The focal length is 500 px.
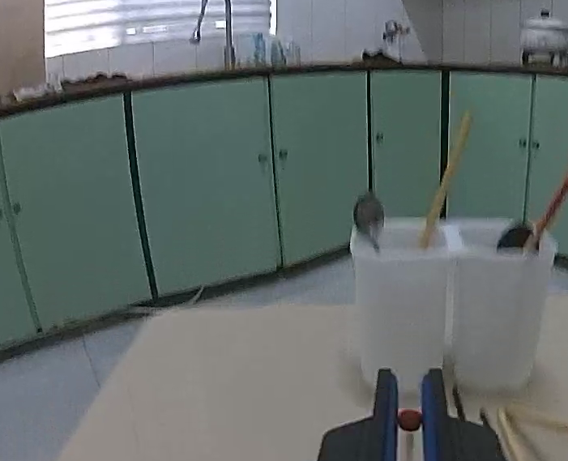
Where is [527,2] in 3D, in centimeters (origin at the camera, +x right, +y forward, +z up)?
(117.6, 216.0, 121.4)

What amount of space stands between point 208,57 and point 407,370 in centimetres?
201.6

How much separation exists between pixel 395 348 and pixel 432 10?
276.6 centimetres

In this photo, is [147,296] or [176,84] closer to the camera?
[176,84]

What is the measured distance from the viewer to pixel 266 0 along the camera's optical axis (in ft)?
7.165

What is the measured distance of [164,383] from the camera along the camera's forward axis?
417 mm

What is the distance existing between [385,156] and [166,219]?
3.071 ft

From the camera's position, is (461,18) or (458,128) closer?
(458,128)

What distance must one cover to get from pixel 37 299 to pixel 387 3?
2194 mm

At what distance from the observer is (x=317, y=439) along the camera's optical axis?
332mm

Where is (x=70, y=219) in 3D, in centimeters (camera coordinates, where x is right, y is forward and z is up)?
(-68.3, 148.6, 4.2)

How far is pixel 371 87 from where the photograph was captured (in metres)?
1.913

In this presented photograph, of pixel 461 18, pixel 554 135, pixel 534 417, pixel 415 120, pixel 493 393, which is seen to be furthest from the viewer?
pixel 461 18

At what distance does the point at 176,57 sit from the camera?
2.060 metres

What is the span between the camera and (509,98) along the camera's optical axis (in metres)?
1.805

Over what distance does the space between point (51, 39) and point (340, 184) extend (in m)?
1.351

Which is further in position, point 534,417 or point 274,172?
point 274,172

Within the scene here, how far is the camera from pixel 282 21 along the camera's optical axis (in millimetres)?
2240

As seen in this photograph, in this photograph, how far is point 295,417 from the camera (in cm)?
35.8

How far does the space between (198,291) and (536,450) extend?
5.157 ft

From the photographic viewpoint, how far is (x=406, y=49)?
2556 millimetres

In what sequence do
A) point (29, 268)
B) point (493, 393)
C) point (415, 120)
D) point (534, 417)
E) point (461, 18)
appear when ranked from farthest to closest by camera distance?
point (461, 18), point (415, 120), point (29, 268), point (493, 393), point (534, 417)

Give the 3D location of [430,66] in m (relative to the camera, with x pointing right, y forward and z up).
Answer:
(0.609, 2.036, 0.725)
